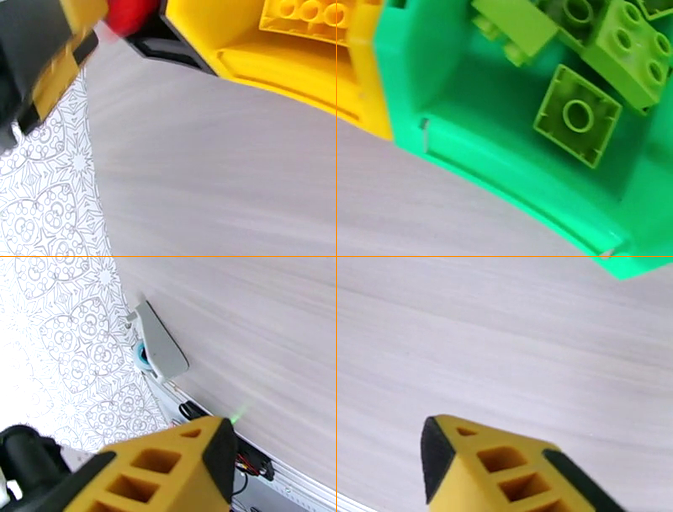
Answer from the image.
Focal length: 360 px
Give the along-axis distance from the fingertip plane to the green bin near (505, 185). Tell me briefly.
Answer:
The green bin near (505, 185): 67 mm.
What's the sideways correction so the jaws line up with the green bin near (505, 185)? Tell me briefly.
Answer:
Probably 65 mm to the right.
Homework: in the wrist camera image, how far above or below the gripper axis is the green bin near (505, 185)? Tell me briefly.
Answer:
53 mm up in the wrist view.
